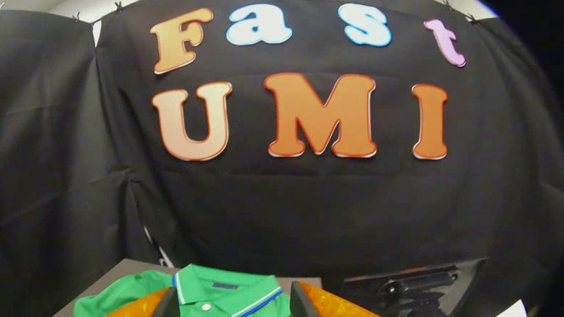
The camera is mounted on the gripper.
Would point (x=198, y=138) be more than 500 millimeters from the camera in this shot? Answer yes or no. yes
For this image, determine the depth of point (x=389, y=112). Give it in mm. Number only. 809
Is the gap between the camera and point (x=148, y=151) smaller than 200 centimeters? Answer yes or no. yes
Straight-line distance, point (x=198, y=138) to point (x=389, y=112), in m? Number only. 0.742
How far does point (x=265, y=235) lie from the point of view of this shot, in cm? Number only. 90.6
